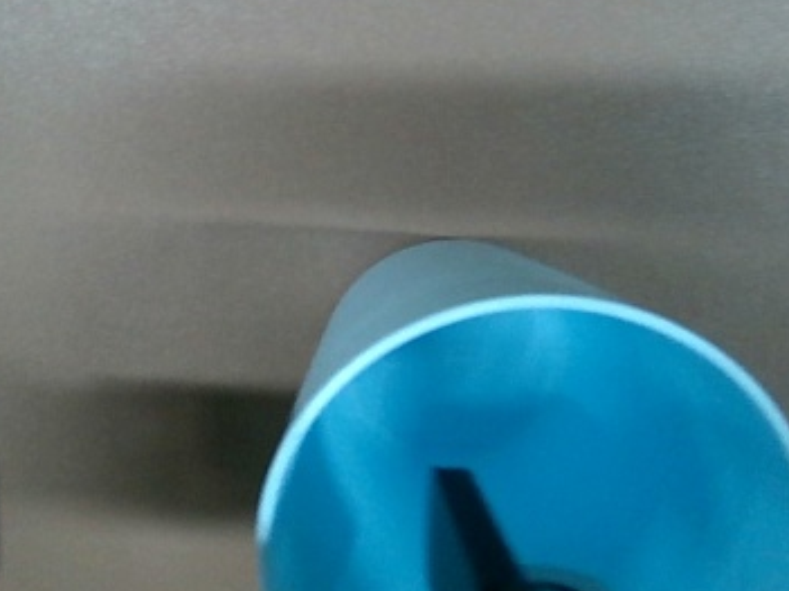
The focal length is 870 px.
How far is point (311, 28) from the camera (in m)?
0.189
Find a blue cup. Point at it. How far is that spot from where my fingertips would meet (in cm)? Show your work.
Where the fingertips would meet: at (210, 525), depth ≈ 16.4 cm
Blue cup: at (646, 477), depth ≈ 16.5 cm
Ahead = object depth - fingertip depth = 16.5 - 16.4 = 0.1 cm
Right of the fingertips ≈ 8.3 cm
Down from the fingertips ≈ -0.9 cm
Distance = √(ahead² + right² + down²) = √(0.1² + 8.3² + (-0.9)²) = 8.3 cm
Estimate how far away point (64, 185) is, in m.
0.198
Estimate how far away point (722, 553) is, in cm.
13.7
